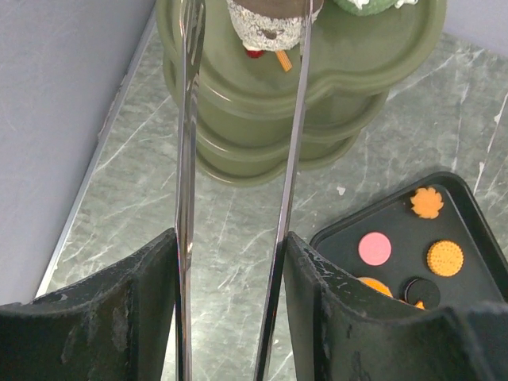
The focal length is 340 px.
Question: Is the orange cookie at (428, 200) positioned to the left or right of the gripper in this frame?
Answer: Right

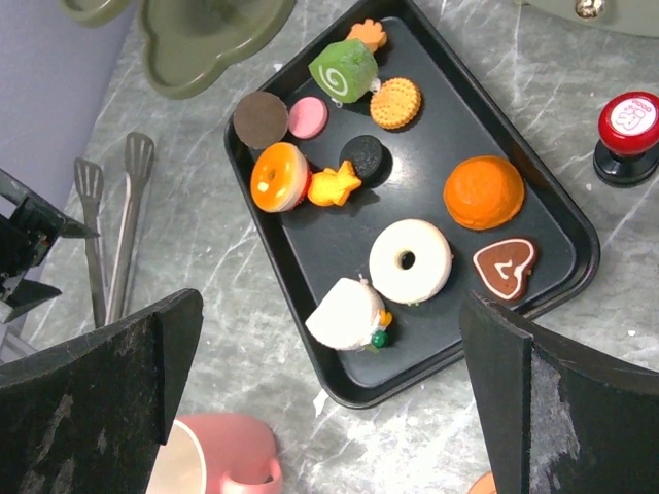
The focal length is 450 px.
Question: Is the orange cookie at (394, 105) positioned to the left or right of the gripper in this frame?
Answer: Right

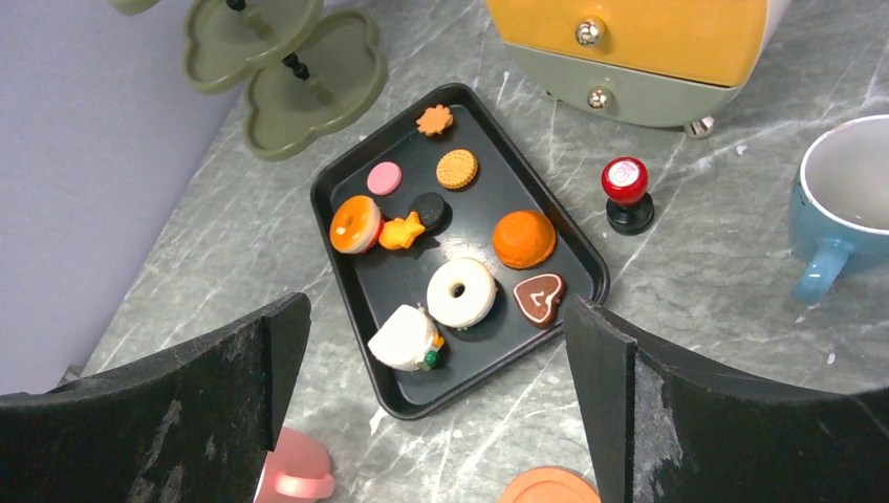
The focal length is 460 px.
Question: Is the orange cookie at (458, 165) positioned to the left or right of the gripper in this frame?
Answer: Right

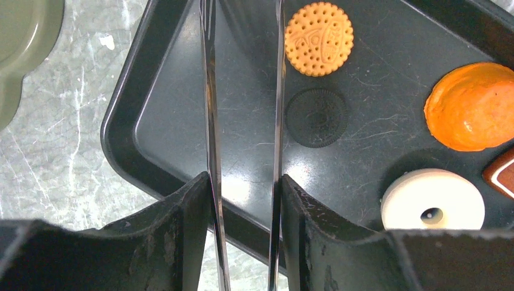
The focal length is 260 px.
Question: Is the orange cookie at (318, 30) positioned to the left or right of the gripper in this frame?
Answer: Right

